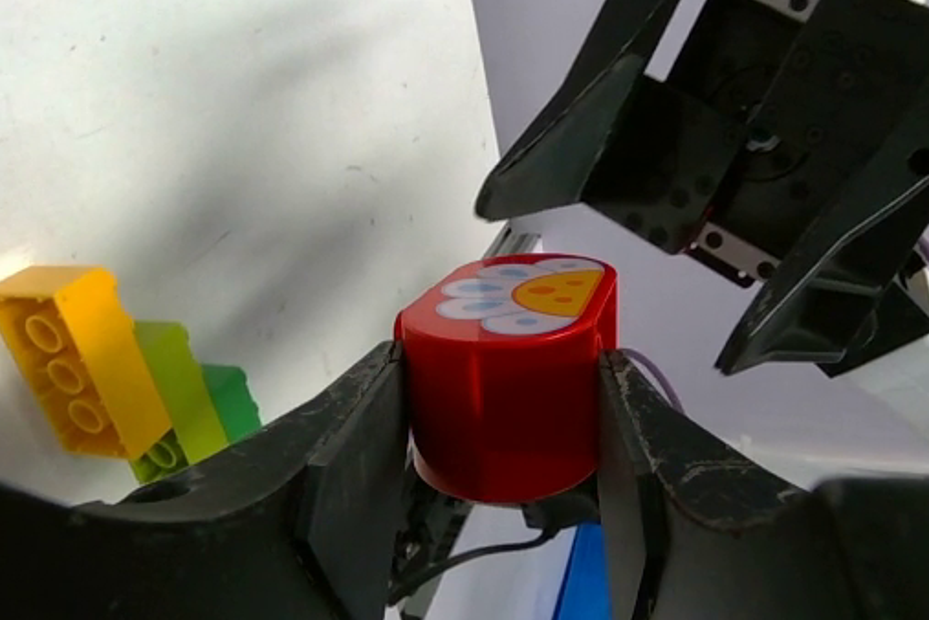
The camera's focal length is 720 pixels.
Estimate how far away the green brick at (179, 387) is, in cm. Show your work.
Physical size: about 1.8 cm
Edge pixels: (159, 395), (203, 378)
Size in the image = sqrt((203 - 159)^2 + (395 - 378)^2) = 47 px
Depth = focal length * physical size / size in the image = 720 * 1.8 / 47 = 27.6 cm
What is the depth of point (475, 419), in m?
0.127
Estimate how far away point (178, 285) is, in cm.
29.7
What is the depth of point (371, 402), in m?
0.110
